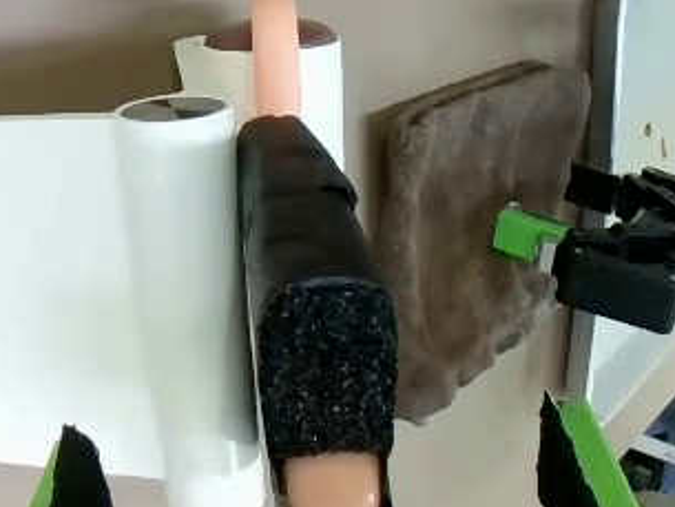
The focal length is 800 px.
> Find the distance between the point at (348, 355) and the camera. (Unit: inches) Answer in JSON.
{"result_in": 4.4}
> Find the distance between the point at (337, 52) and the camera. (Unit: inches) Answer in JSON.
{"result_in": 9.1}
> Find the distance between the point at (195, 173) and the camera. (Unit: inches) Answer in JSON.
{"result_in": 6.2}
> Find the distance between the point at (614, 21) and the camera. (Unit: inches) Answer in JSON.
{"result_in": 17.8}
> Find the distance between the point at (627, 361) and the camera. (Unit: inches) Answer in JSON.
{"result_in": 26.0}
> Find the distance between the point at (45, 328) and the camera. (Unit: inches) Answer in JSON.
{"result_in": 7.6}
